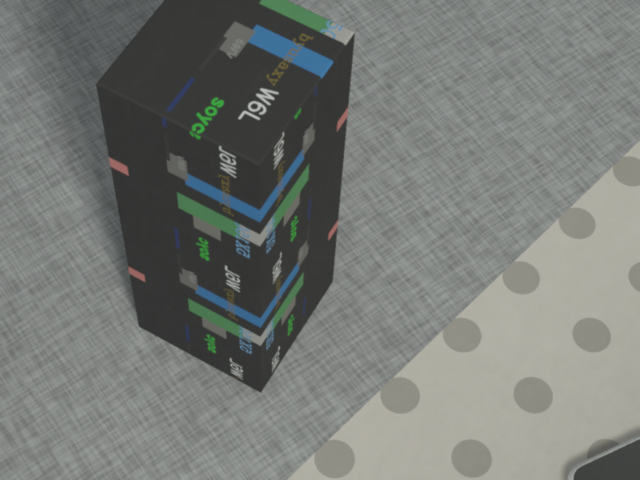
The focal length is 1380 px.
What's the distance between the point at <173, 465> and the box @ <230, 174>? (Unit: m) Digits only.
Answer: 0.194
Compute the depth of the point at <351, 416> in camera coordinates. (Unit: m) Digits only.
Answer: 0.666
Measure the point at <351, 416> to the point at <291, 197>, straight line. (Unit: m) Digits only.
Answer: 0.154
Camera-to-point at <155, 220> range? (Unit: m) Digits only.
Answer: 0.578
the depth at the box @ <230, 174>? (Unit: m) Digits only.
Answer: 0.512
